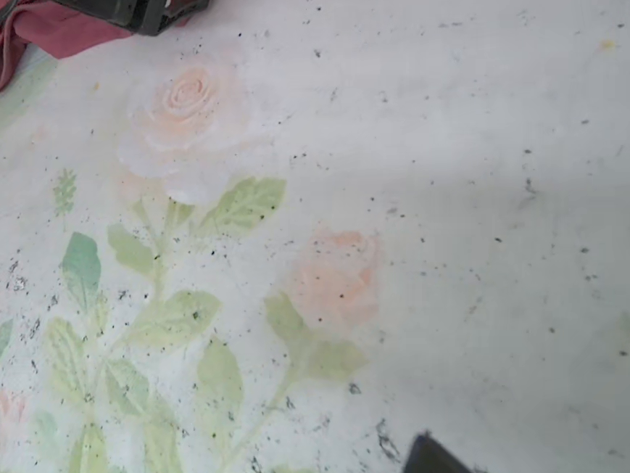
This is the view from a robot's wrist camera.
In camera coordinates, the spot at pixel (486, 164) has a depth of 9.9 in.
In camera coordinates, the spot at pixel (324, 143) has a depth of 10.9 in.
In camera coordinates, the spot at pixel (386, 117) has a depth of 10.7 in.
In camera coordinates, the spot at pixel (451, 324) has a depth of 9.3 in.
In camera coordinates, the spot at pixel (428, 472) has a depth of 3.8 in.
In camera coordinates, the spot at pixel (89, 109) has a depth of 13.2 in.
